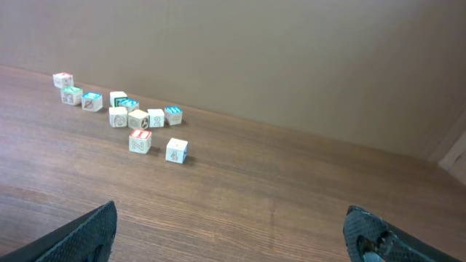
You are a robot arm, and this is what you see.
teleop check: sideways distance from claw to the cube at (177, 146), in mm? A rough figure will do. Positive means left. +92
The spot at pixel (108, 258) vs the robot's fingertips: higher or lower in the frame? Lower.
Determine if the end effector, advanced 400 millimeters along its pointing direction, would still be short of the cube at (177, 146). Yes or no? No.
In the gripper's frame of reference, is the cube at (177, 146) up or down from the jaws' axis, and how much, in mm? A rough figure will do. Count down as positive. +119
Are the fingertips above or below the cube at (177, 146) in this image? Below.
